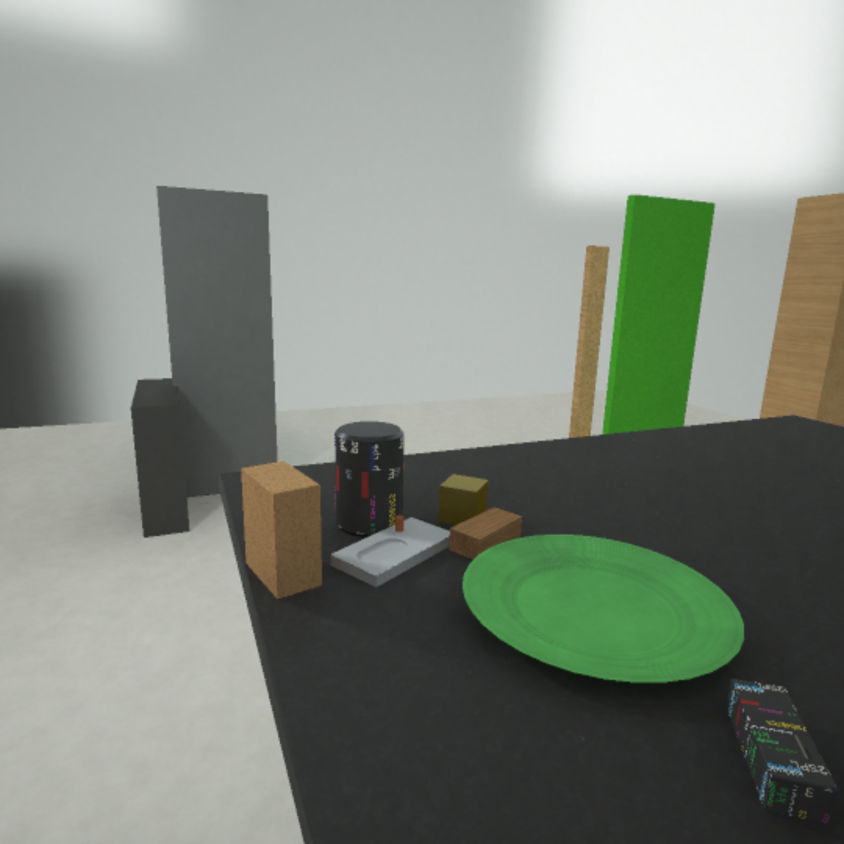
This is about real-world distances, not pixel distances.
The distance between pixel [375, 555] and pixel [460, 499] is 12.8 cm.
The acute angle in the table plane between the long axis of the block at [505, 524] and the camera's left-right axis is 49°.
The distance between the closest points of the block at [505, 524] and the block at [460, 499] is 1.1 cm.
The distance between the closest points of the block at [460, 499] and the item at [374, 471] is 4.1 cm.
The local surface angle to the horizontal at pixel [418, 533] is 0°.
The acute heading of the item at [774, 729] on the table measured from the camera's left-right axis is 76°.
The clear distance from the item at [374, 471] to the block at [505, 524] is 6.7 cm.
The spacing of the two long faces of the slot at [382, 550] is 3.0 cm.
